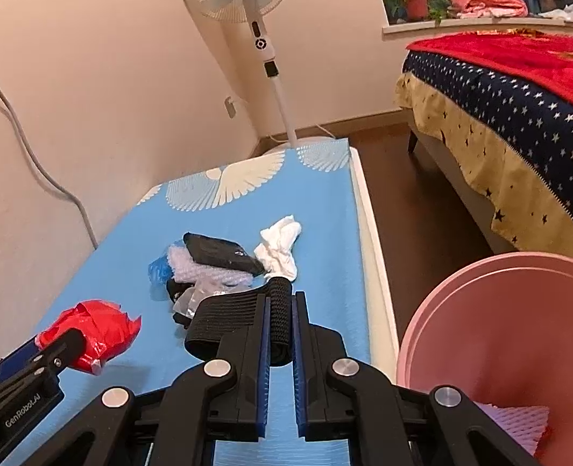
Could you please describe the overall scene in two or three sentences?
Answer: A black gripper is holding a dark piece of fabric above a light blue surface with a pale edge, where a small pile of crumpled cloth items lies. Another black gripper at the left holds something red, and a round pink container stands at the lower right. Behind them are a pale wall, a brown floor and a raised surface draped in red and star-patterned cloth.
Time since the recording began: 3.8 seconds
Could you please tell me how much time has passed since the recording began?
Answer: The recording began 3.8 seconds ago.
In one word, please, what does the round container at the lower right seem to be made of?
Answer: Plastic
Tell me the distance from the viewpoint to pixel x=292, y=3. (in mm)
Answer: 1254 mm.
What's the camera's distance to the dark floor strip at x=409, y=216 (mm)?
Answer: 984 mm.
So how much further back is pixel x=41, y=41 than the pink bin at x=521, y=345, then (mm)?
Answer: 104 mm.
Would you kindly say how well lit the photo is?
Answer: Bright and evenly lit
